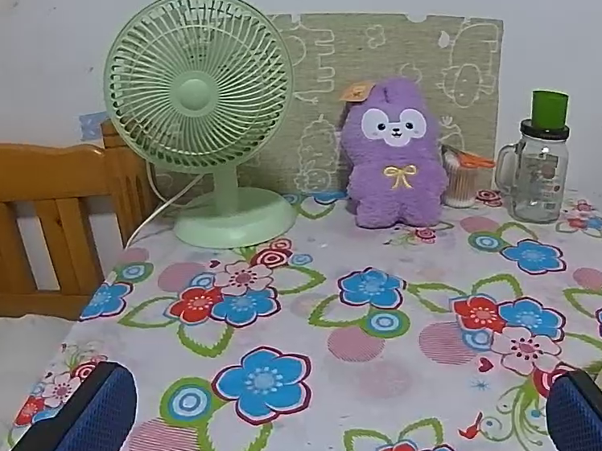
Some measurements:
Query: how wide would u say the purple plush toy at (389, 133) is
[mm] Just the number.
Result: 124
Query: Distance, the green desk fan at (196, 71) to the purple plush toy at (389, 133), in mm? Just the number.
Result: 284
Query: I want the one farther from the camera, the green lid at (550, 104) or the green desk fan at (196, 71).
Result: green lid
